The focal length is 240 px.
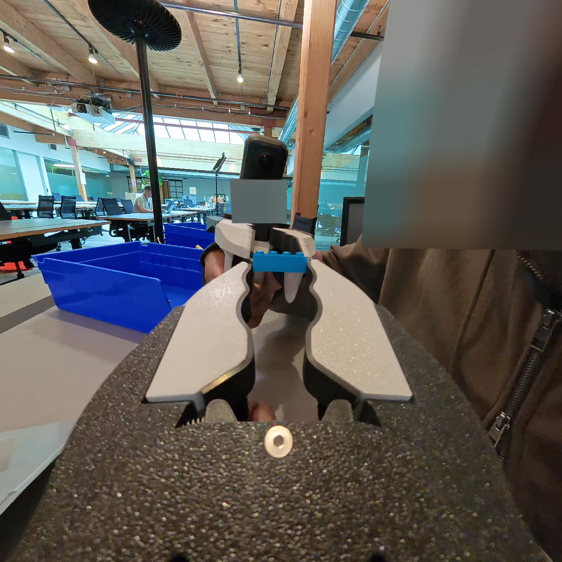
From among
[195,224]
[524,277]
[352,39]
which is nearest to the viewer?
[524,277]

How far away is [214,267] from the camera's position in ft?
0.613

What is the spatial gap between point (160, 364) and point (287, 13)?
4.121 meters

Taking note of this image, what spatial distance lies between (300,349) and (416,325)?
16.6cm

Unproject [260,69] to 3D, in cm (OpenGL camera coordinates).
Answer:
(-37.6, 396.1, -441.6)

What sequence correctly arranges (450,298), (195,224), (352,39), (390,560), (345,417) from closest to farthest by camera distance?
(390,560) < (345,417) < (450,298) < (195,224) < (352,39)

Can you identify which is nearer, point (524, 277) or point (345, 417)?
point (345, 417)

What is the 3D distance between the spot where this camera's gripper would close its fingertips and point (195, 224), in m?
1.044

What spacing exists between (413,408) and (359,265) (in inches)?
15.16

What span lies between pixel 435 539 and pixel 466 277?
0.977 feet

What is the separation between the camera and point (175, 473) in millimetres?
45

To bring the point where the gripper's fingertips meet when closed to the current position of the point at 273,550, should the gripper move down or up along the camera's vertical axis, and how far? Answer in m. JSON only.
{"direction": "down", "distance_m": 0.052}

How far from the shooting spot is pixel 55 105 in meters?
4.807

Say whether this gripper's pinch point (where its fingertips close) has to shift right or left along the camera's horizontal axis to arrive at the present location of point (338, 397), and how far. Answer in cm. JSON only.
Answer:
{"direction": "right", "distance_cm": 1.7}

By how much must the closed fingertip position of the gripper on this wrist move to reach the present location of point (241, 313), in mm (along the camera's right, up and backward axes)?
(-16, -23, 48)

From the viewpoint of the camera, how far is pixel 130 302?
1.177ft

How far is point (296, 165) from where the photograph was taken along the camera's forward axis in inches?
69.48

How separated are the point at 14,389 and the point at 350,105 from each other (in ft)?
16.597

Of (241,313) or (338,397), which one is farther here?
(241,313)

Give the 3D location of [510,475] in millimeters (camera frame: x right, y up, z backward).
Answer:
(192, -163, -198)

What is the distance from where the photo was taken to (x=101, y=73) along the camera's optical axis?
4841 mm

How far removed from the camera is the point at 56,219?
101.45 inches

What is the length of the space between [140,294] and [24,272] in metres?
4.040

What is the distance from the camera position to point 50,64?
4.416 m

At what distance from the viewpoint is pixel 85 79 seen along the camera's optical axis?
15.085 feet

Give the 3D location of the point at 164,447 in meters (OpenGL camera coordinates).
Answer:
(-0.024, -0.035, -0.049)

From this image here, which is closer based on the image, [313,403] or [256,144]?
[256,144]
